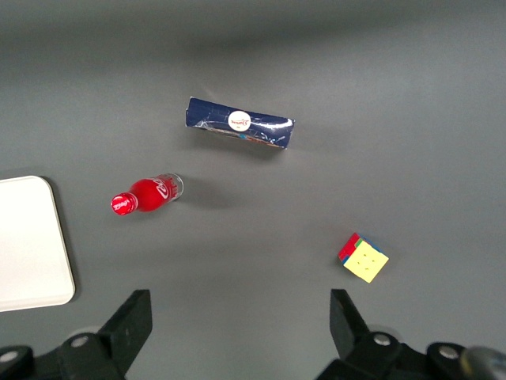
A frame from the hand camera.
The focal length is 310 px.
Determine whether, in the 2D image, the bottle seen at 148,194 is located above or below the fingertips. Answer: above
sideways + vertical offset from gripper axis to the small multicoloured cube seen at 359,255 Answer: right: 18.4 centimeters, down: 10.5 centimeters
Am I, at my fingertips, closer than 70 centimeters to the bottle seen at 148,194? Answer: yes
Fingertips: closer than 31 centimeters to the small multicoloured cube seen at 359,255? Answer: no
